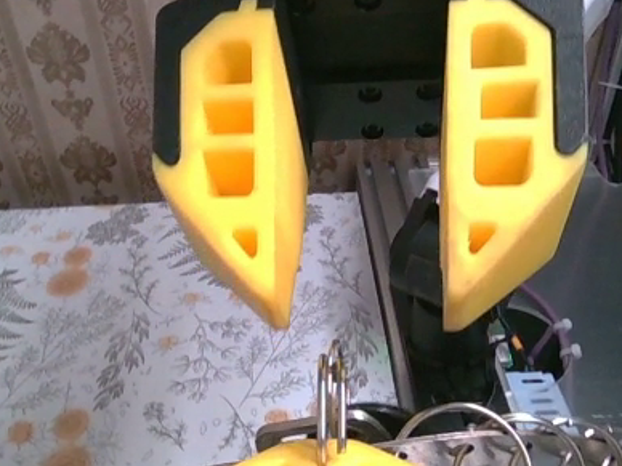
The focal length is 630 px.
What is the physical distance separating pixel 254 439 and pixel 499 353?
8.69 inches

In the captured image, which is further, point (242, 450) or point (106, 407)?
point (106, 407)

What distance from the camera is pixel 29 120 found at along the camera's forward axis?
0.733 m

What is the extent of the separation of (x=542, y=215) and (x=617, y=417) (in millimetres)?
442

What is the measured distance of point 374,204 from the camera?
0.714 m

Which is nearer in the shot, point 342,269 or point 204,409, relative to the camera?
point 204,409

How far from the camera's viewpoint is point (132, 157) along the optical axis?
0.768 m

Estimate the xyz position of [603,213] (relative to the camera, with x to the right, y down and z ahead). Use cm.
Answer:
(32.3, -2.1, 68.9)

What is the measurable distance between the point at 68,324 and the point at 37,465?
0.487 feet

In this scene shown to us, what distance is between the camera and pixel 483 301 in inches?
4.66

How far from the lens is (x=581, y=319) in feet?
1.854

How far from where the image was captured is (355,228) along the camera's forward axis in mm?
683

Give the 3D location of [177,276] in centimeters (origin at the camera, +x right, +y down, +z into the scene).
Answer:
(-13.5, 4.4, 62.9)

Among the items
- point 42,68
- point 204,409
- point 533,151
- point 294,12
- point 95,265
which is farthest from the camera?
point 42,68

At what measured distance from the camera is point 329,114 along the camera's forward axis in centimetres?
17.9

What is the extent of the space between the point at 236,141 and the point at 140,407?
1.402ft

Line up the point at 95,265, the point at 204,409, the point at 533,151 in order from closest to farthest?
the point at 533,151
the point at 204,409
the point at 95,265

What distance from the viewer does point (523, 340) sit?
1.805 feet

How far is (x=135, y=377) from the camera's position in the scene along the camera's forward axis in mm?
526

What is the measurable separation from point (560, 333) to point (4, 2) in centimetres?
63.9

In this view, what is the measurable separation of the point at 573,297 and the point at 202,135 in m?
0.541

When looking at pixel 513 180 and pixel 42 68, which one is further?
pixel 42 68

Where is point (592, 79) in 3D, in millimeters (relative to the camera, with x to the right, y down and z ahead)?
(327, -179, 727)
